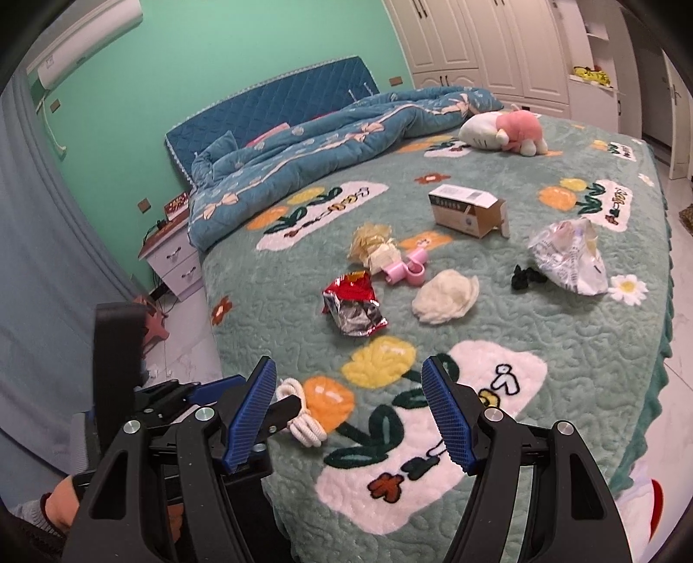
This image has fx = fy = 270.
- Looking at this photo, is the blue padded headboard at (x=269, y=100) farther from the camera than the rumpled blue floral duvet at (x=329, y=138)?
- Yep.
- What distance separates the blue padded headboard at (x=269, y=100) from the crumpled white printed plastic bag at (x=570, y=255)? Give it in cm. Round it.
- 210 centimetres.
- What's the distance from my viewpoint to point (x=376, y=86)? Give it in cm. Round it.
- 196 centimetres.
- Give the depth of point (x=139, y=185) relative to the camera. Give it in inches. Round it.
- 55 inches.
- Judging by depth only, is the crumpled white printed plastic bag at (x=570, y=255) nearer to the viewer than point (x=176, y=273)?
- Yep.
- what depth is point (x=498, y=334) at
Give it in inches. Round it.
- 10 inches.
